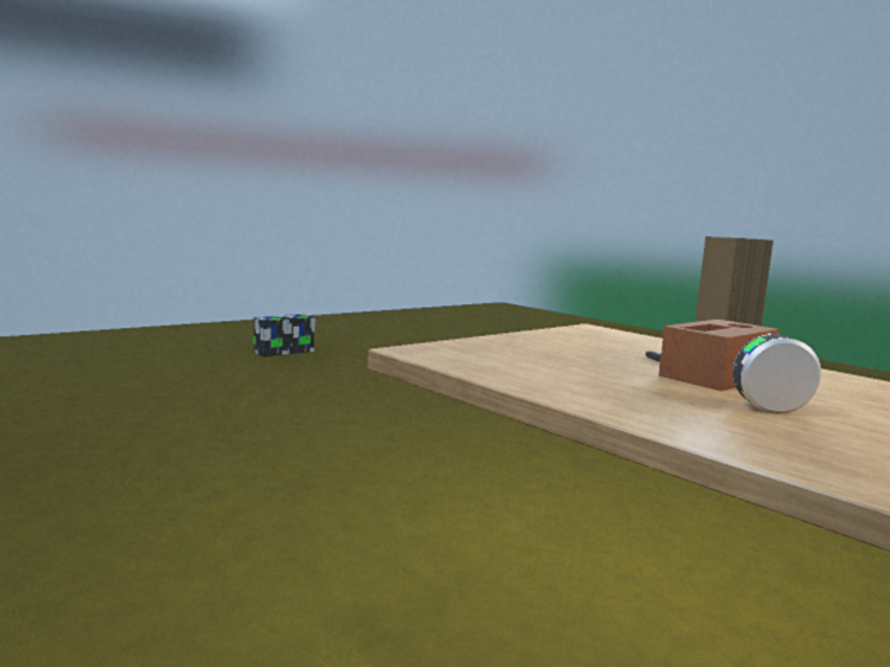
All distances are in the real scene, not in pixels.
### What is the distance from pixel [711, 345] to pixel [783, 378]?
11.6 cm

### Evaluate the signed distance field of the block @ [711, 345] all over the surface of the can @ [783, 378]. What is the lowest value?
5.6 cm

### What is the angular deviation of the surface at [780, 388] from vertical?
0 deg

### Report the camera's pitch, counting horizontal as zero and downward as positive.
10 deg

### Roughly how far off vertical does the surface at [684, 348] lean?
0 deg

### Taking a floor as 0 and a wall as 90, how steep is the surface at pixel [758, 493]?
90 deg

